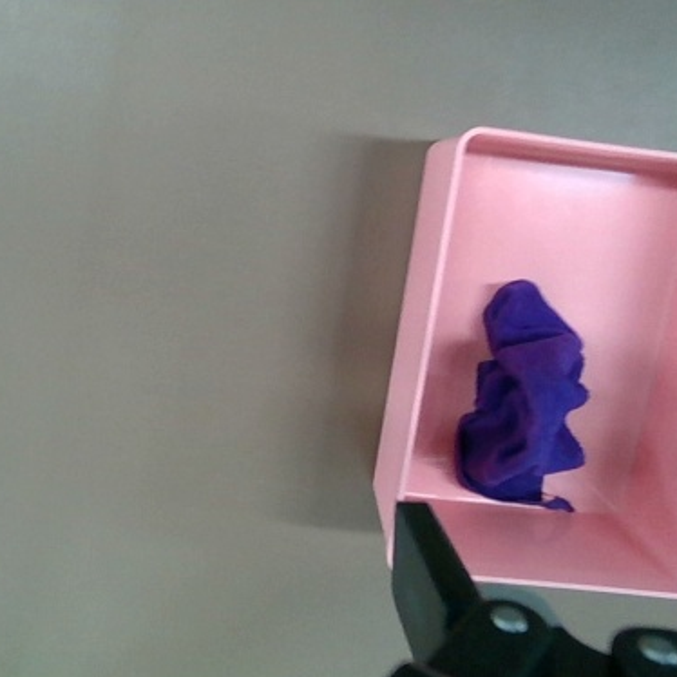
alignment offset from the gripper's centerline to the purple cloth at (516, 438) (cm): right: 21.6, down: 11.0
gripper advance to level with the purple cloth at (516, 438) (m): 0.336
